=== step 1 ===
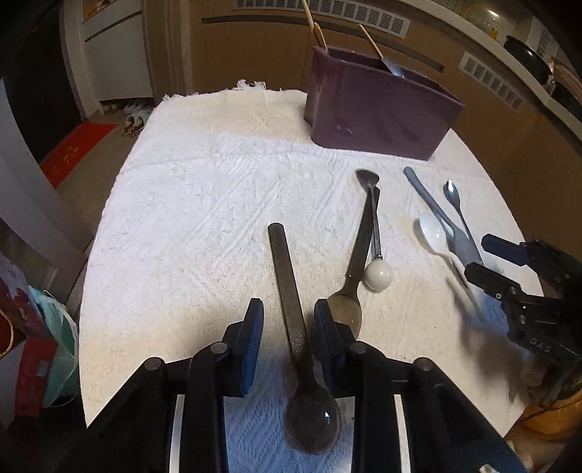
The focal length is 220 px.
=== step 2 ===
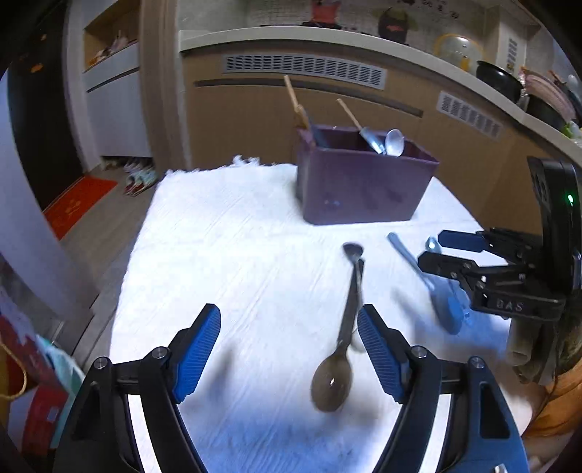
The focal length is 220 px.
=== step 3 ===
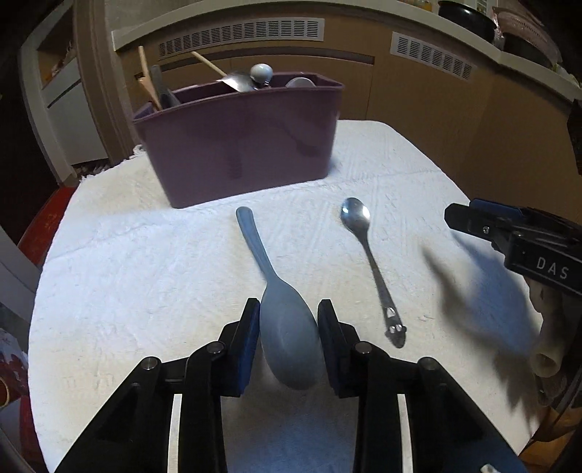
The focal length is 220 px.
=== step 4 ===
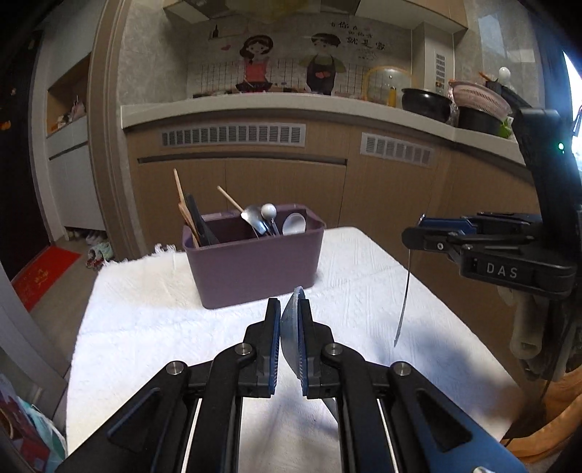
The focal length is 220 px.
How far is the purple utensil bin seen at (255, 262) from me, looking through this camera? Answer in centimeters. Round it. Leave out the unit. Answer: 28
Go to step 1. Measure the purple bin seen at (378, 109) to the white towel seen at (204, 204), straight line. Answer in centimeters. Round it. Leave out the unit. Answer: 19
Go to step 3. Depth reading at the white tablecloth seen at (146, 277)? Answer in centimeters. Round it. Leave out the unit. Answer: 16
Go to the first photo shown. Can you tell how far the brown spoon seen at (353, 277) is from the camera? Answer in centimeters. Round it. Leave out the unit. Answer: 16
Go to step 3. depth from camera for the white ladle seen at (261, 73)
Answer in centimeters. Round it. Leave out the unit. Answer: 17
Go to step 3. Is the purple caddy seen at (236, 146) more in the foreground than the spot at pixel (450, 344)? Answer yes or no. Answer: No
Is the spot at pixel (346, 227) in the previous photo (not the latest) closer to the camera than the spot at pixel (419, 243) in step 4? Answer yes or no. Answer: No
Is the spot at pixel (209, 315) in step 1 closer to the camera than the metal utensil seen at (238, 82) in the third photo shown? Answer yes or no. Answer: Yes
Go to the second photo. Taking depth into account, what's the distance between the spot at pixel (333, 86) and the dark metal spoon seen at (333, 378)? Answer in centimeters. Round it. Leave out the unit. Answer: 80
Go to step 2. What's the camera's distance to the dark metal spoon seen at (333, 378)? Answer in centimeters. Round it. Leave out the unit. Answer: 16
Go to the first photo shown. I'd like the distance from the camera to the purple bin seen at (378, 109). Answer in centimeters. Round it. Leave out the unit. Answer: 19
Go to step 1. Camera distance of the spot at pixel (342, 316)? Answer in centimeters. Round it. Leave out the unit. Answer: 14
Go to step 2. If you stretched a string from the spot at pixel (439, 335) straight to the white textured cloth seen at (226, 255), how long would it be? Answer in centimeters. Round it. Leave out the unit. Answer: 25
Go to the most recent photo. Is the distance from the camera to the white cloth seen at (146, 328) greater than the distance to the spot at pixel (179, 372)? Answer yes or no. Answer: Yes
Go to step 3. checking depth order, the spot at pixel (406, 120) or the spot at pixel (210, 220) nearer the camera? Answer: spot at pixel (210, 220)
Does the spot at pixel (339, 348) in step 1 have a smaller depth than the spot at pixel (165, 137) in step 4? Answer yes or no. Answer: Yes
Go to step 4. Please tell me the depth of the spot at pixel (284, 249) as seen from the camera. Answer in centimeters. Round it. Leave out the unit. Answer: 29
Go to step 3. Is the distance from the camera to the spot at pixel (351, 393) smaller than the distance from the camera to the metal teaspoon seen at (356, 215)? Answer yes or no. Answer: Yes
